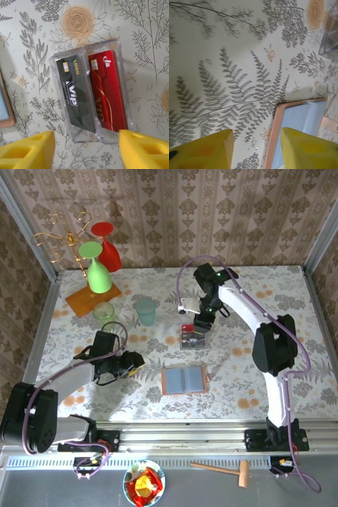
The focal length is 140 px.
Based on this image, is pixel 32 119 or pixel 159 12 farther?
pixel 32 119

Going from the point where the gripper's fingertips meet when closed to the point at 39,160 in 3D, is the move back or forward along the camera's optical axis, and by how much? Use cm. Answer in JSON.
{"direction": "back", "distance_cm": 2.7}

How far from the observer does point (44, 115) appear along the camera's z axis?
0.20 metres

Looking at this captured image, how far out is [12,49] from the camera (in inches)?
7.46

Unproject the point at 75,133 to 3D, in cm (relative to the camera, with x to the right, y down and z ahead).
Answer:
(-1.3, 7.3, 20.4)

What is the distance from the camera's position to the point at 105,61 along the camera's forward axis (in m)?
0.13

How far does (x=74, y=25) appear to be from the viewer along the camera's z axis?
18.0cm

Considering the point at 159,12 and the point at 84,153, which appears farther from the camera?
the point at 84,153

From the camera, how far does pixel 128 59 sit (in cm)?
18.4

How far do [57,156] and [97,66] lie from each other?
0.16m

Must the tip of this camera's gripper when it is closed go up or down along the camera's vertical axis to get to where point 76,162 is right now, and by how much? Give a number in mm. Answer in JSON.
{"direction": "down", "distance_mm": 86}

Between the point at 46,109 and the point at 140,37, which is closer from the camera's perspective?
the point at 140,37

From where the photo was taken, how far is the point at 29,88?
19.7 cm

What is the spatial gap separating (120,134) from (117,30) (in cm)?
13.9

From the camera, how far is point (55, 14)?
17.9cm

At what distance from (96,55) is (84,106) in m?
0.06

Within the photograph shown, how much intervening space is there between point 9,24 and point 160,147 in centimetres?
21.4

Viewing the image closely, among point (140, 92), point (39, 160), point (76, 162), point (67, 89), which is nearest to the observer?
point (39, 160)

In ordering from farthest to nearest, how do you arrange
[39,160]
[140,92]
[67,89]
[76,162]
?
[76,162] → [140,92] → [67,89] → [39,160]

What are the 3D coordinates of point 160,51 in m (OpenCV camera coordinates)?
(0.101, -0.043, 0.181)

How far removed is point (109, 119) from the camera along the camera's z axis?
0.15 metres

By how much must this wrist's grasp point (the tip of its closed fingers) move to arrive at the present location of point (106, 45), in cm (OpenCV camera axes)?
(1.9, -7.2, 3.6)

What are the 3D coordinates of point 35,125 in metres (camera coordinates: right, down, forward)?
(-0.074, 0.062, 0.206)

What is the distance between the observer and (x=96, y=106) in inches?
6.35

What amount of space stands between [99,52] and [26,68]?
0.11 metres

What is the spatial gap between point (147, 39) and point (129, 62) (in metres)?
0.04

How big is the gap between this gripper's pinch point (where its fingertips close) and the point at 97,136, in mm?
68
